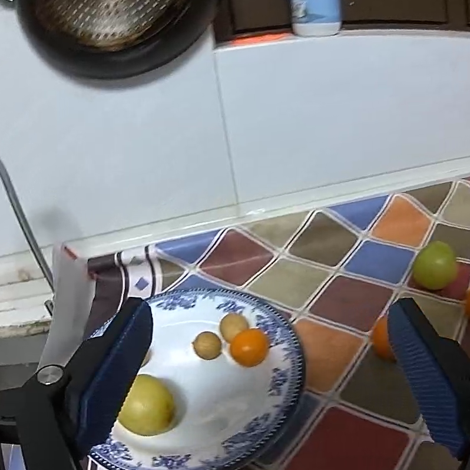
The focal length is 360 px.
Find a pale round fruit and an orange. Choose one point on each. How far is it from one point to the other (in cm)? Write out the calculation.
Pale round fruit: pixel (148, 410), depth: about 21.9 cm
Orange: pixel (249, 347), depth: about 28.7 cm
Difference in the image plane: about 7.6 cm
Depth difference = 28.7 - 21.9 = 6.8 cm
Straight-line distance = sqrt(difference in the image plane^2 + depth difference^2) = sqrt(7.6^2 + 6.8^2) = 10.2 cm
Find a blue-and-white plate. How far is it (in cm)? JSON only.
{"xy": [232, 408], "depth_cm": 25.3}
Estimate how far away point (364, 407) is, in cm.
24.3
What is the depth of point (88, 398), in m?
0.067
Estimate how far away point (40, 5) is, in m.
0.257
